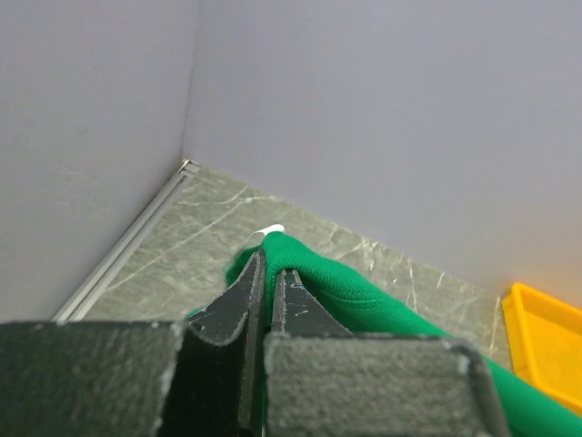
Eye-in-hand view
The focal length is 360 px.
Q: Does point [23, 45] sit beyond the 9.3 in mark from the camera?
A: yes
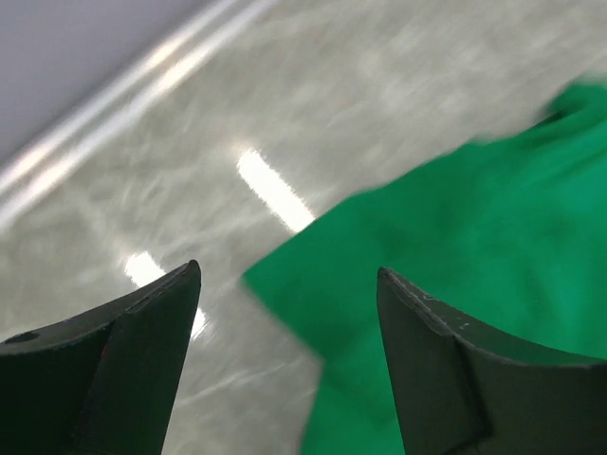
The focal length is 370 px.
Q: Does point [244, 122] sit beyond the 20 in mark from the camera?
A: no
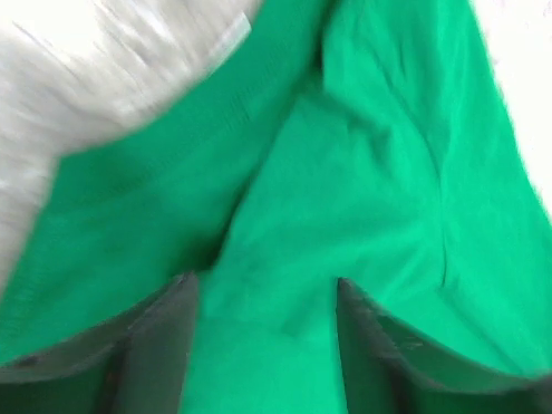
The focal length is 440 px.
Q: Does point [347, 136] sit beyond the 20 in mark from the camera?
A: no
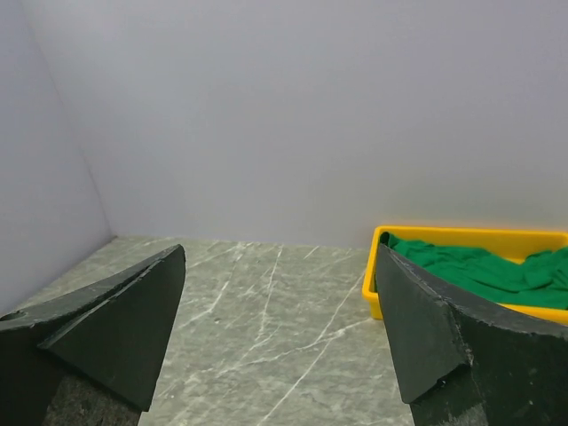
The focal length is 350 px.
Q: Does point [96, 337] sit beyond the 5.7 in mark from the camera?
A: no
